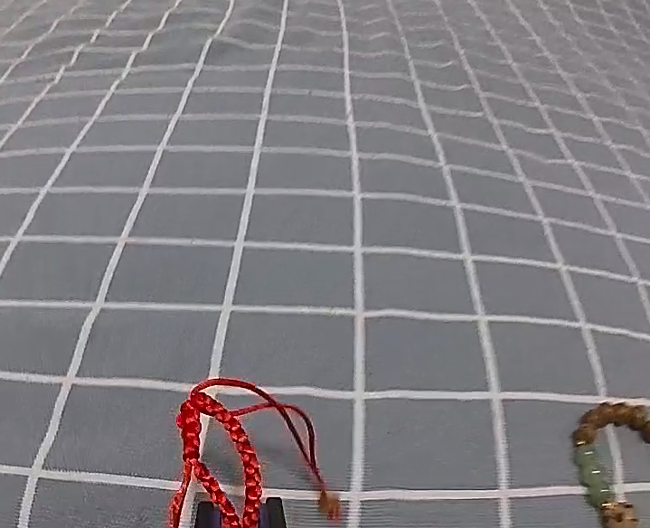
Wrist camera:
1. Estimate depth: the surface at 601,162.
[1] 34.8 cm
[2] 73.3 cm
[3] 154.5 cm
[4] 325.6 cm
[1] 34.8 cm
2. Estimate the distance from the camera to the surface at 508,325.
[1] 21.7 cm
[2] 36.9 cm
[1] 21.7 cm
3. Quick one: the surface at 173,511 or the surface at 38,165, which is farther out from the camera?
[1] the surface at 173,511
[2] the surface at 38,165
[2] the surface at 38,165
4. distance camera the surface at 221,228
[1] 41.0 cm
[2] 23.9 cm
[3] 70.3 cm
[2] 23.9 cm
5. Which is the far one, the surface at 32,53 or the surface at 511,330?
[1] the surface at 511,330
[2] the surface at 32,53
[2] the surface at 32,53
